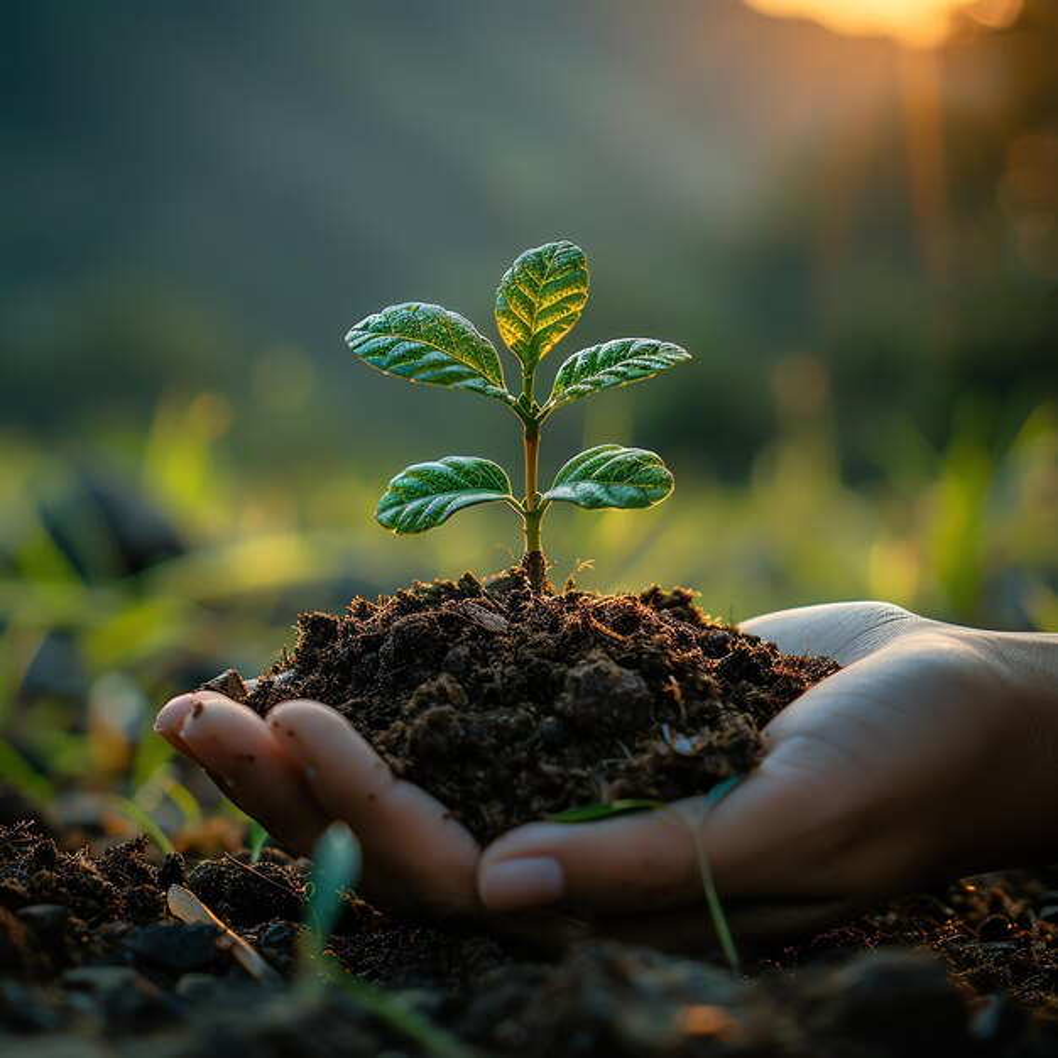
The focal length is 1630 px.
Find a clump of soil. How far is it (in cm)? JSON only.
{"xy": [541, 695], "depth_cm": 30.1}
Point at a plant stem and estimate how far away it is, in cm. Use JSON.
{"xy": [533, 487], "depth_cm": 33.7}
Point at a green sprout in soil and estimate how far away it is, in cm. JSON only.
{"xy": [480, 370], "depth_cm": 33.6}
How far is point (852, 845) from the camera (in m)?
0.29
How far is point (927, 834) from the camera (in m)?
0.30
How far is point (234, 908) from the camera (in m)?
0.32
